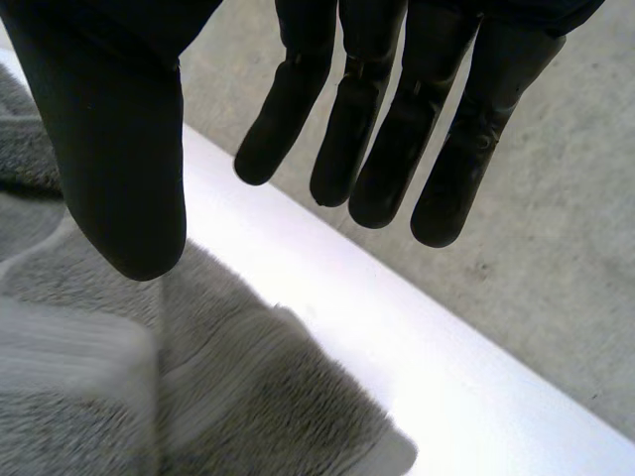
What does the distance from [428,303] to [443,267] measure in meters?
0.06

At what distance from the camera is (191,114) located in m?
0.75

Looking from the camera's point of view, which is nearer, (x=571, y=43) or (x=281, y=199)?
(x=571, y=43)

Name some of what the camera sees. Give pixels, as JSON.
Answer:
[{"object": "towel", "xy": [150, 398]}]

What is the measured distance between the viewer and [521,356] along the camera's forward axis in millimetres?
499

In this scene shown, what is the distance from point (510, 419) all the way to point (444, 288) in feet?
0.62

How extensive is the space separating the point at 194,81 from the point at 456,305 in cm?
61.5

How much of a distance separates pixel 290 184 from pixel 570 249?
408mm

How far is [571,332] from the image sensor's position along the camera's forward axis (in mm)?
472

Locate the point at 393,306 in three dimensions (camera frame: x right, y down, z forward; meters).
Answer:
(0.097, 0.088, 0.477)

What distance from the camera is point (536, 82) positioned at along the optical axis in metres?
0.47

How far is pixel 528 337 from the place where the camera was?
1.624ft

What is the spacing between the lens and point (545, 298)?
483mm

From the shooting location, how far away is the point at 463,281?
530 millimetres

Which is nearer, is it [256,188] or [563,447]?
[563,447]

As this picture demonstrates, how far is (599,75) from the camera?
44.4 centimetres

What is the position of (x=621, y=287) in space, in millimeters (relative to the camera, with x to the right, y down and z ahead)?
(354, 60, 446)
